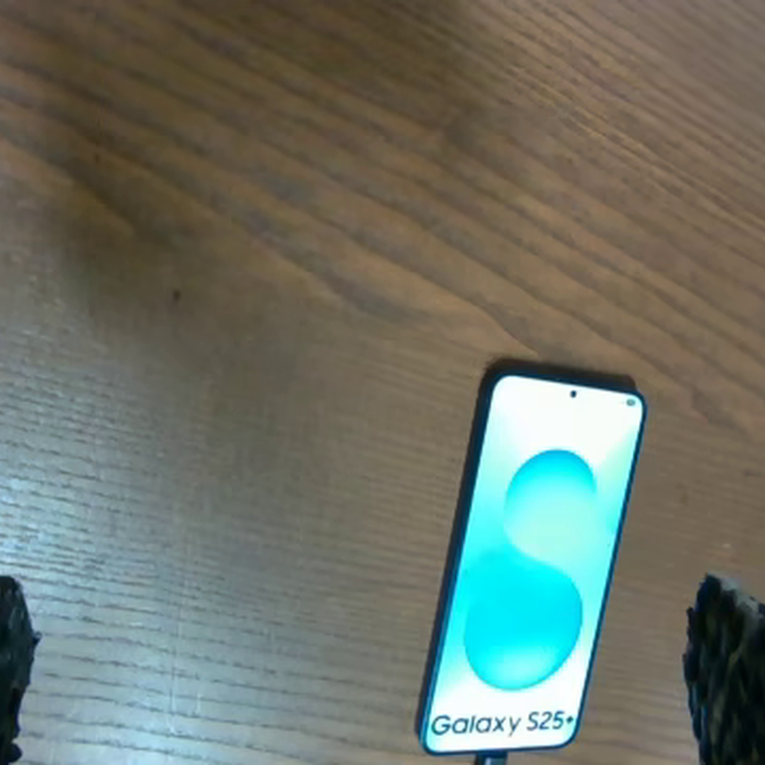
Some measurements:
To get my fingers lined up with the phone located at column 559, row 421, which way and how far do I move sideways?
right 74 millimeters

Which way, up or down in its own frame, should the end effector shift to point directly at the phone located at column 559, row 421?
down

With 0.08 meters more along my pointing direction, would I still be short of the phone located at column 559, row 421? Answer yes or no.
yes

